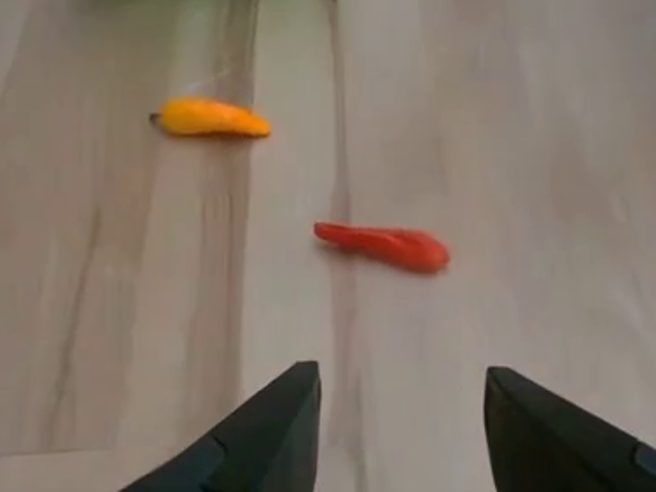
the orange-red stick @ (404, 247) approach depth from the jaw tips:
13.2 centimetres
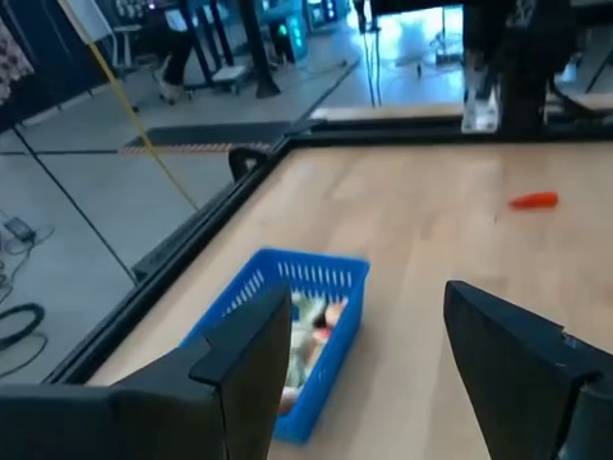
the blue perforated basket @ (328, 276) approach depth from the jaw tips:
23.8 centimetres
